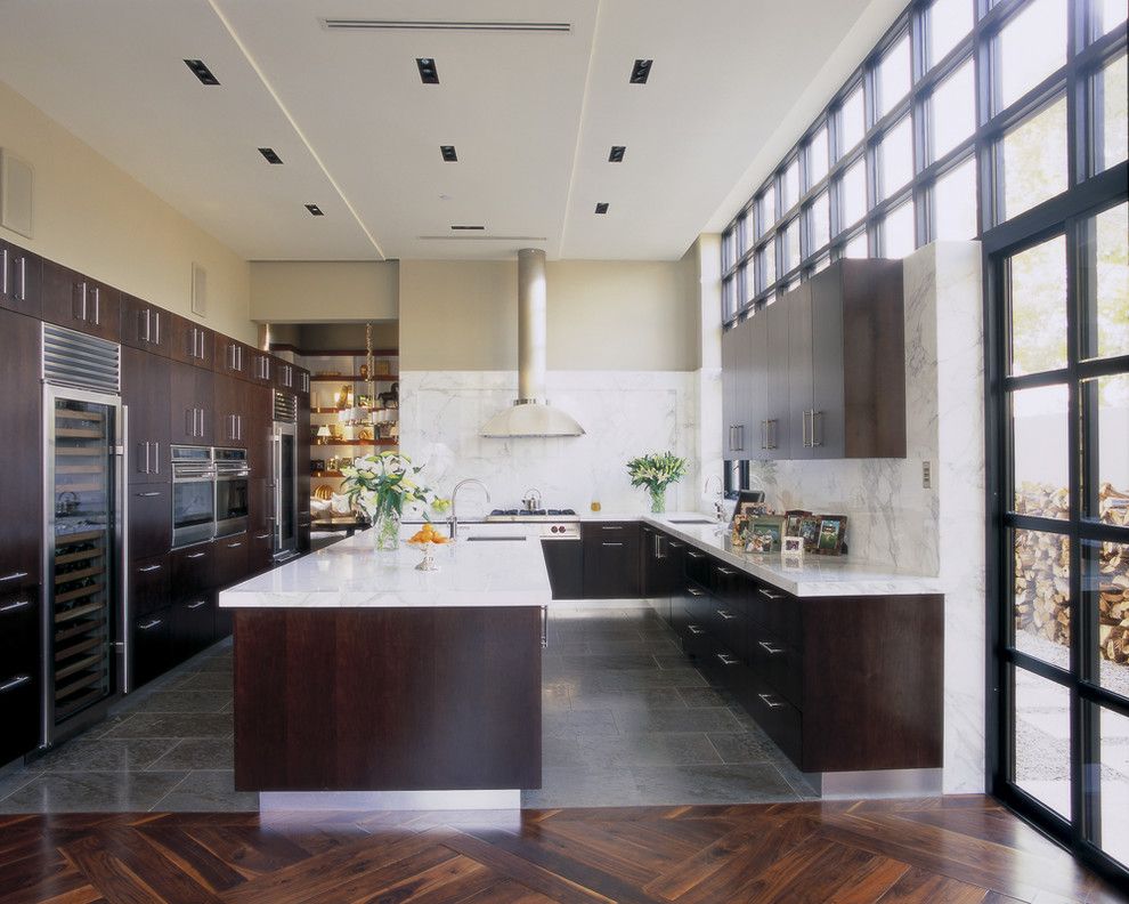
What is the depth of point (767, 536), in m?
3.885
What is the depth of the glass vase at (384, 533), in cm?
398.8
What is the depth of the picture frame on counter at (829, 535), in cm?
377.1
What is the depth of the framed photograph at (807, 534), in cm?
391.6
